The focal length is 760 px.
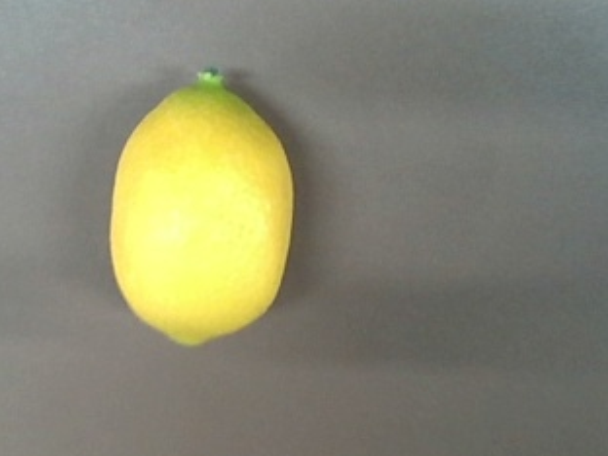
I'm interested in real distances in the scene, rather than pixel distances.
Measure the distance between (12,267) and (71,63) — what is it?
8.4 cm

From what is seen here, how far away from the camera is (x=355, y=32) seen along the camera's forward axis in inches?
10.93

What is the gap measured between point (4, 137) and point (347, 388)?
0.170 m

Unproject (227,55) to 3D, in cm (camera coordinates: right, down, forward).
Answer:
(-2.8, -6.1, 27.7)

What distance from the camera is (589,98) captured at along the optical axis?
289mm

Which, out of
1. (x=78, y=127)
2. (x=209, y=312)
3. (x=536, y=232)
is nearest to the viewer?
(x=209, y=312)

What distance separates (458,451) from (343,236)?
0.358 feet

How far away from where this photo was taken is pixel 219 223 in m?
0.237

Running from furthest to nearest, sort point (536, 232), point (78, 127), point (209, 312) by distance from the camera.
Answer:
1. point (536, 232)
2. point (78, 127)
3. point (209, 312)

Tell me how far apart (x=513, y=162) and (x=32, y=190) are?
0.597ft

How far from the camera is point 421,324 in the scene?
1.013ft

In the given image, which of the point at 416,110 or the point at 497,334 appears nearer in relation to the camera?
the point at 416,110

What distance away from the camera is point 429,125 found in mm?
288

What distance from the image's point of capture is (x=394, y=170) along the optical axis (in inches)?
11.48

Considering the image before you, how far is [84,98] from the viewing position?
0.277 m

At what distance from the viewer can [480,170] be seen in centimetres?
29.4

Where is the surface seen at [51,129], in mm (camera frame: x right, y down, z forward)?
(-95, -37, 279)

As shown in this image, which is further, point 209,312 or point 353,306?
point 353,306

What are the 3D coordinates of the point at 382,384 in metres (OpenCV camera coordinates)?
(0.032, 0.066, 0.315)

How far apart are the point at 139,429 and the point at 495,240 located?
0.166 m

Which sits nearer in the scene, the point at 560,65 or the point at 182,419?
the point at 560,65

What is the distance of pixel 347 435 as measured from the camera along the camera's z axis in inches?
12.61

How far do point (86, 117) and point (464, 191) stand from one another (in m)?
0.144
